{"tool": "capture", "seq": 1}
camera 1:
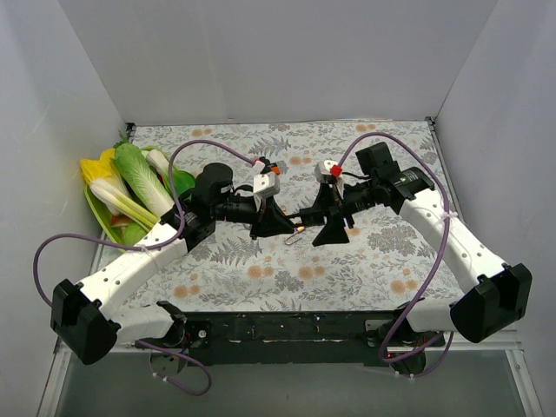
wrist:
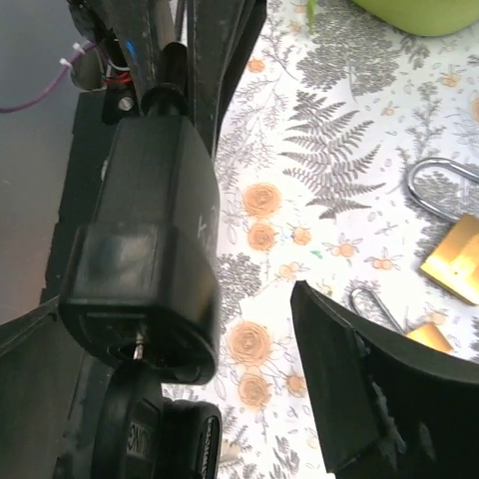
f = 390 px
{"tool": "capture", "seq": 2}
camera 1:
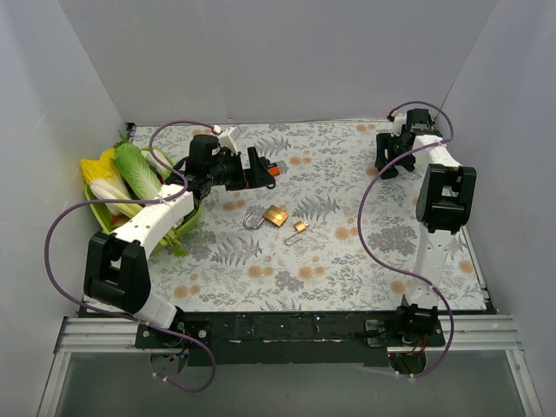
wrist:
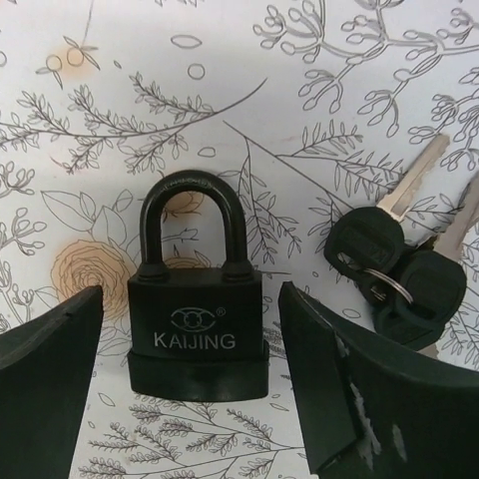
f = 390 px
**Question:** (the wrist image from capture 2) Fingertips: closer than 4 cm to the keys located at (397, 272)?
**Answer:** no

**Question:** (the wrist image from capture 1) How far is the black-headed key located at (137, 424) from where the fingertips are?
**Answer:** 6.2 cm from the fingertips.

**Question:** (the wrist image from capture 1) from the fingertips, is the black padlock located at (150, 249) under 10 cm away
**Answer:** yes

